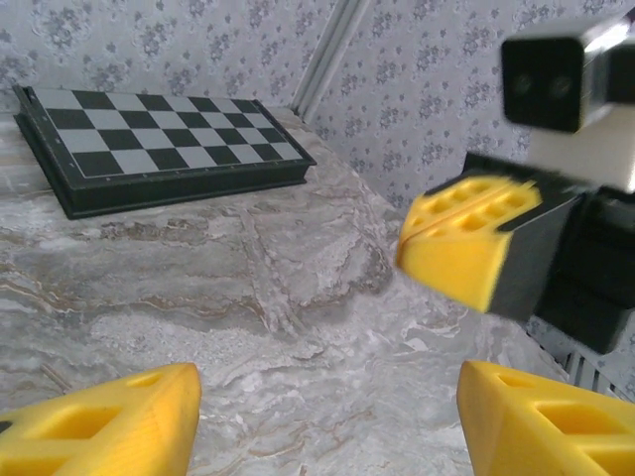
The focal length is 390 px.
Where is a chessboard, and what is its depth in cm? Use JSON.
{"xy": [115, 153], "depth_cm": 43.8}
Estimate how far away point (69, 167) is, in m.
0.394
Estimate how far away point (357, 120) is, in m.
0.830
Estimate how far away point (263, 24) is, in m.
0.666
